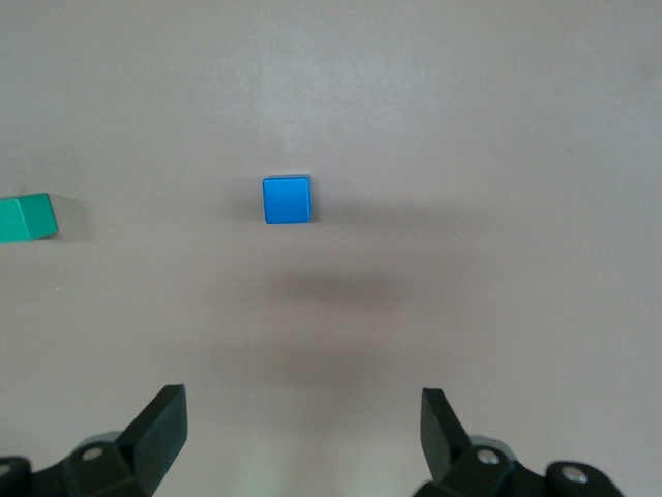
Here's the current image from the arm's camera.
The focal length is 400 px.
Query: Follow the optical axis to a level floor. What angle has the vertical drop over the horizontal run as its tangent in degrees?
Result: 75°
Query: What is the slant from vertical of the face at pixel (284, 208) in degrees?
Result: 89°
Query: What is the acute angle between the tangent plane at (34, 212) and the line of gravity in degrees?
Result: 2°
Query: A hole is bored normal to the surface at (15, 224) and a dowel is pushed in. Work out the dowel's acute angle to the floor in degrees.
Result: 83°
